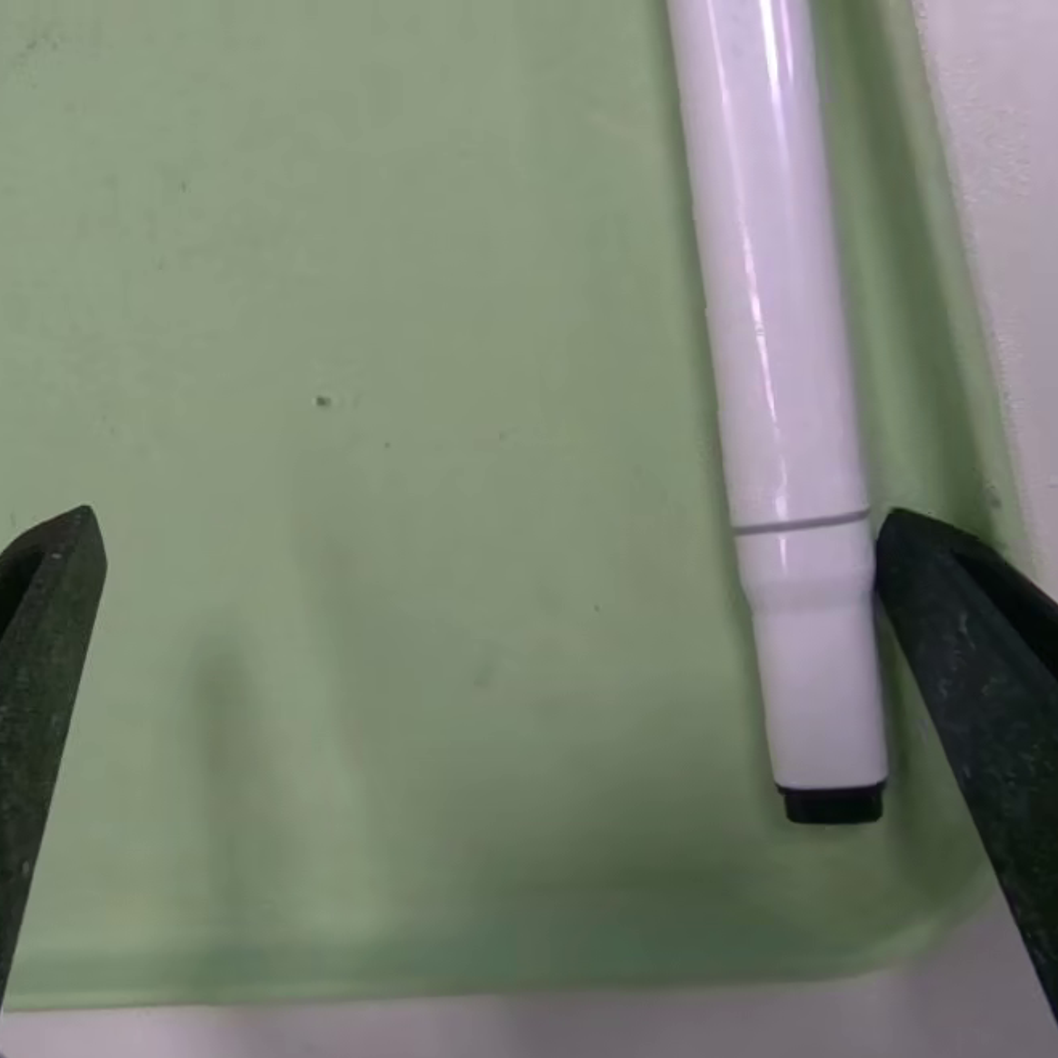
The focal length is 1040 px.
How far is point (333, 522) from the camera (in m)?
0.158
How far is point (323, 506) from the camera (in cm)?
15.8
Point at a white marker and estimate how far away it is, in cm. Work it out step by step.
Position in the image: (753, 286)
Opposite edges: (719, 416), (853, 400)
Size in the image = sqrt((853 - 719)^2 + (416 - 400)^2) = 135 px
True size ≈ 1.5 cm
Depth = focal length * true size / size in the image = 1040 * 1.5 / 135 = 11.6 cm
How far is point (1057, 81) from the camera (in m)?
0.116
